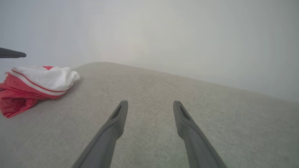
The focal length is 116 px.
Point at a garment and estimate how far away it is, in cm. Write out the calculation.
Position in the image: (35, 86)
Edges: (28, 66), (42, 99)
Size in pixels = sqrt((42 - 28)^2 + (99 - 66)^2) = 36 px
Actual size ≈ 7.9 cm
Depth = focal length * actual size / size in pixels = 116 * 7.9 / 36 = 25.5 cm
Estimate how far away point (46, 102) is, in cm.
27.7
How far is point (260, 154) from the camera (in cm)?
13.3
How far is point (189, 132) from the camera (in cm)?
7.5
